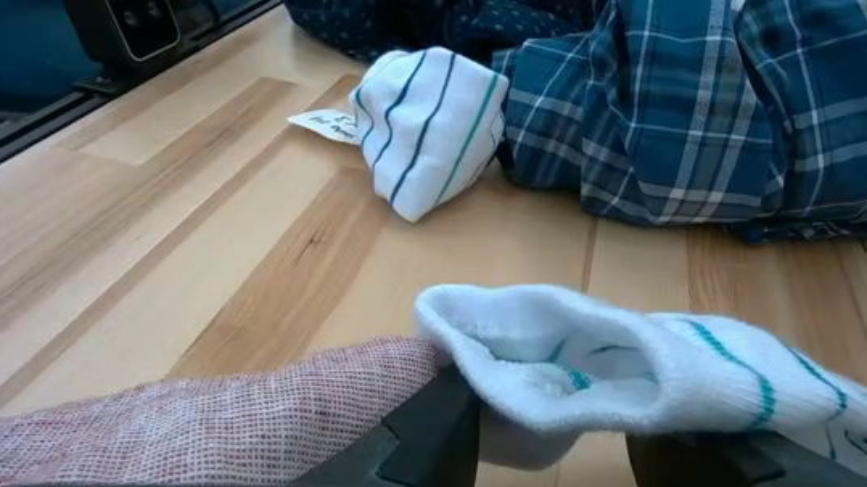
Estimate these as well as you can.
The paper tag is the destination. Which way should the blue plaid garment at [800, 114] be pushed: left or right?
=> Left
To reach the navy dotted garment at [367, 26], which is stationary, would the cloth at [428, 97] move closer to the camera or farther from the camera?
=> Farther
hey, in this photo is the blue plaid garment at [800, 114] on the left or right side of the navy dotted garment at [367, 26]?
=> Right
Which direction in the image, down or up, should the blue plaid garment at [800, 114] be moved toward the navy dotted garment at [367, 26]?
=> Up
